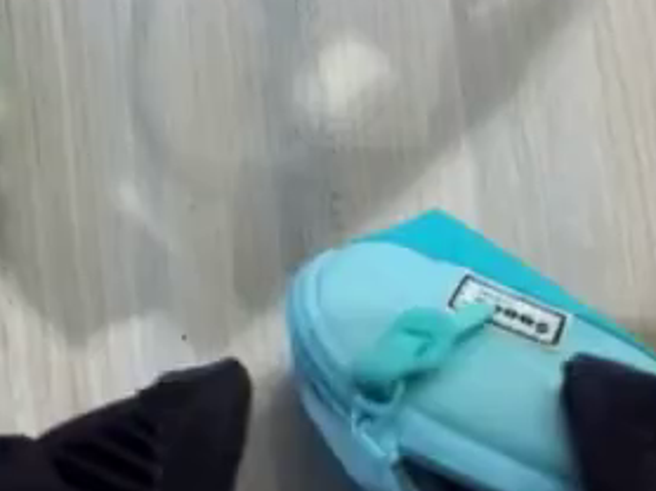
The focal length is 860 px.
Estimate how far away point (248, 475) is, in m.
0.30
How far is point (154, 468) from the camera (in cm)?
16.7
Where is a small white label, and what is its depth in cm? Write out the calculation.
Location: (522, 317)
Endpoints: (456, 289), (563, 333)
Apparent span = √((563 - 456)² + (333 - 289)²) = 116 px
True span ≈ 2.9 cm
Depth = focal length · true span / apparent span = 860 · 2.9 / 116 = 21.5 cm
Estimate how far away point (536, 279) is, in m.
0.23
